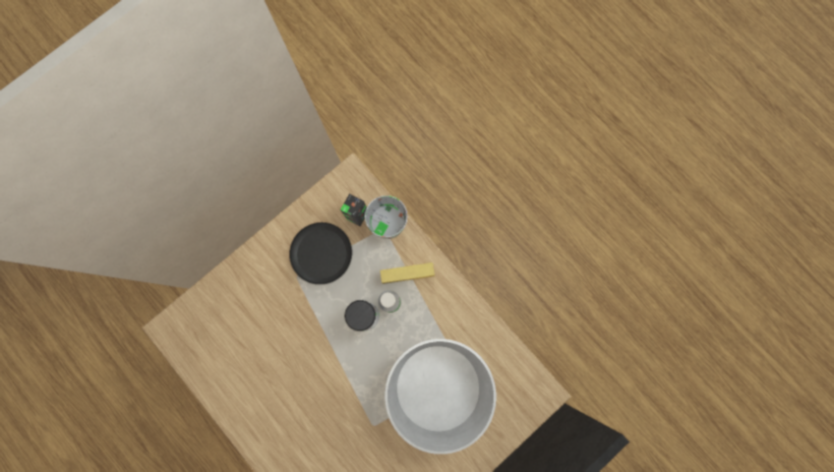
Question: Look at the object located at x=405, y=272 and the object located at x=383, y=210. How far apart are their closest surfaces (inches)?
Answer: 2.7 inches

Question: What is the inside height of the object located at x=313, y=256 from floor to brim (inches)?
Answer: 0.5 inches

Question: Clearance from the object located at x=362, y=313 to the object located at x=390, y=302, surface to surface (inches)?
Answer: 0.4 inches

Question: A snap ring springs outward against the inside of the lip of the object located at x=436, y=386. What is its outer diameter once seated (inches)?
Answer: 8.5 inches

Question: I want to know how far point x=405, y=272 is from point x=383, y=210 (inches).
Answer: 6.5 inches

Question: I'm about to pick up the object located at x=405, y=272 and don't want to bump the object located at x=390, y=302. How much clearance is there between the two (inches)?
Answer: 0.8 inches

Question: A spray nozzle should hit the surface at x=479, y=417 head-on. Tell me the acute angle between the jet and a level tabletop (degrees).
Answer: 8 degrees

